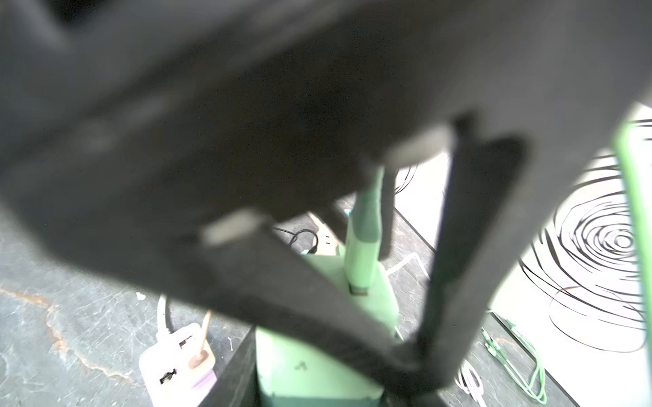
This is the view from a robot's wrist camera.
viewer distance to the spot at pixel column 569, row 359: 45.4 cm
the spot at pixel column 119, row 391 observed depth: 21.6 cm
camera range to the spot at pixel column 388, row 338: 5.5 cm
line length the spot at pixel column 421, row 181 to the spot at pixel column 497, row 367: 37.4 cm
